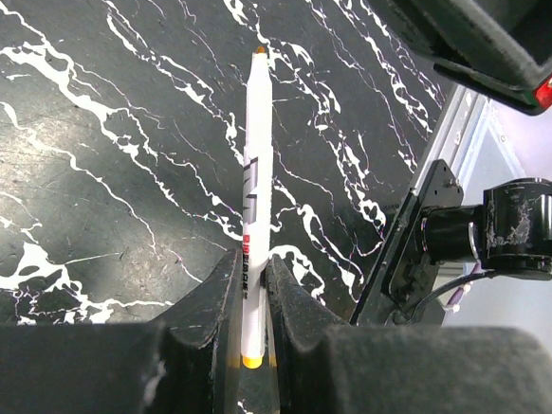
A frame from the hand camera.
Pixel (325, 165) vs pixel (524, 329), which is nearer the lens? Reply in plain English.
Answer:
Between pixel (325, 165) and pixel (524, 329), the lens is nearest to pixel (325, 165).
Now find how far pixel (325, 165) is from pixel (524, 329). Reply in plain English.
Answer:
A string stretched from pixel (524, 329) to pixel (325, 165) would measure 488mm.
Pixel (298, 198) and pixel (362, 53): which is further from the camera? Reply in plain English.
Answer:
Of pixel (298, 198) and pixel (362, 53), the camera is farther from pixel (362, 53).
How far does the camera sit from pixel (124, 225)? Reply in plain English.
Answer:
The scene depth at pixel (124, 225) is 230mm.
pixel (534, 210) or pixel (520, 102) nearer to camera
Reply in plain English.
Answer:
Looking at pixel (534, 210) and pixel (520, 102), the camera sits closer to pixel (520, 102).
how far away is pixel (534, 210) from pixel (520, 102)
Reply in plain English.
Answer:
The straight-line distance between pixel (520, 102) and pixel (534, 210) is 265mm.
